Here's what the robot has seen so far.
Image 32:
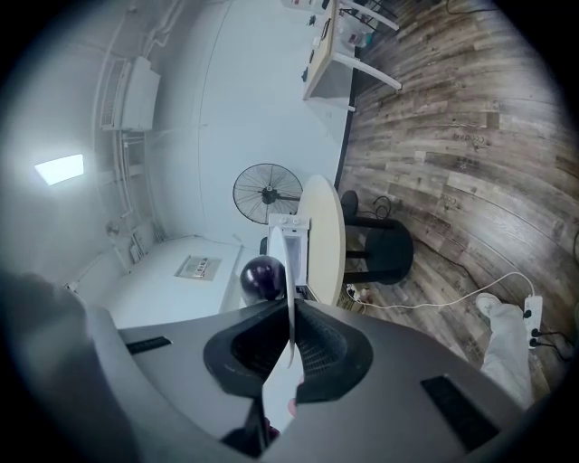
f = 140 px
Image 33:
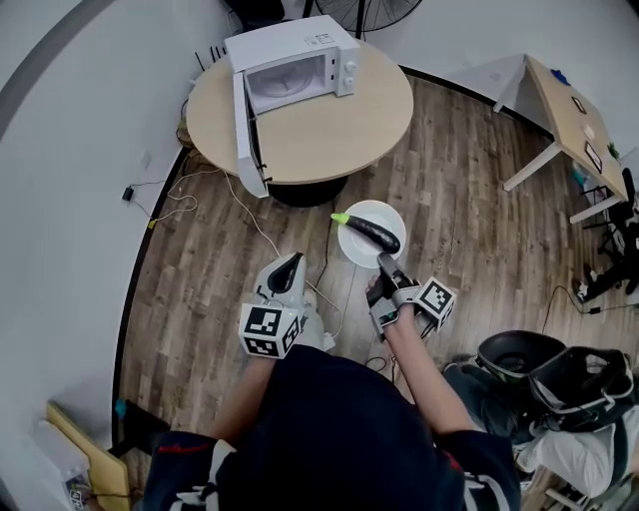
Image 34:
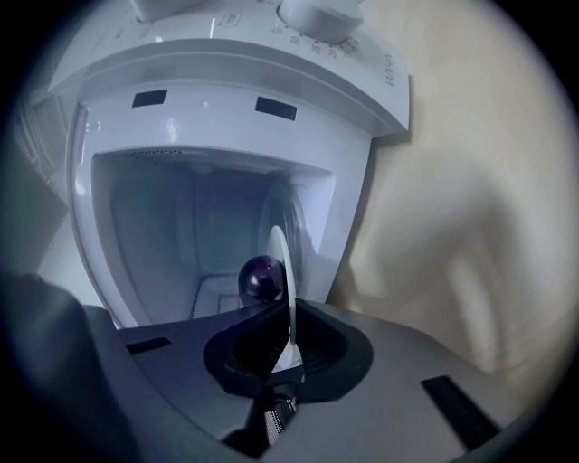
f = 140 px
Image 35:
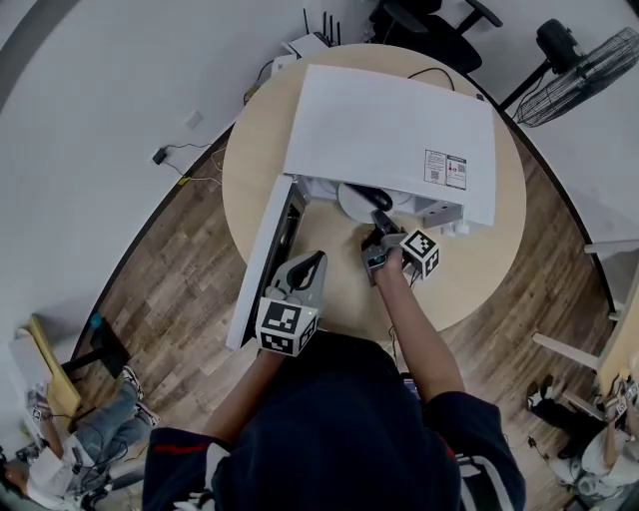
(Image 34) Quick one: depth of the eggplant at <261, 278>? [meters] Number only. 0.11
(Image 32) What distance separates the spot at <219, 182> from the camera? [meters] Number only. 1.81
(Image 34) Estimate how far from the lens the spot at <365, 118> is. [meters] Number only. 0.07
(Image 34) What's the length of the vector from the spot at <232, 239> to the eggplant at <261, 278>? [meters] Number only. 0.25
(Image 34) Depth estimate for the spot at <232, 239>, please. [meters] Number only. 0.33
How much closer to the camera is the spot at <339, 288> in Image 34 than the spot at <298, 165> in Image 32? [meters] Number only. 1.66
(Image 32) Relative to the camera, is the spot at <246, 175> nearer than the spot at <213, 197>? Yes
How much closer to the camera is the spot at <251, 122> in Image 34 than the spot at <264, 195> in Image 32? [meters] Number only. 1.46
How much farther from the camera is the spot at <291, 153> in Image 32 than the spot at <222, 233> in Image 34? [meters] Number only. 1.43
